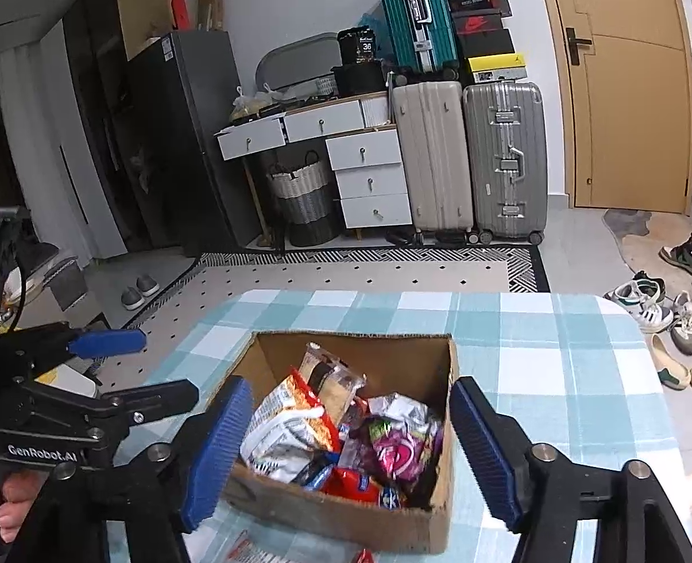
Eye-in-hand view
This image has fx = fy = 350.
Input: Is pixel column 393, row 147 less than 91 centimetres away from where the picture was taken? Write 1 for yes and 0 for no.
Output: 0
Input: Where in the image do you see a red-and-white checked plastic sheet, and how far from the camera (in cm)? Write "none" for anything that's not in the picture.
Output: none
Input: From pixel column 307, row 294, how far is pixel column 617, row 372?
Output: 49 centimetres
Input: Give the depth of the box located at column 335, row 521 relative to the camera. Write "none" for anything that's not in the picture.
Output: 21 centimetres
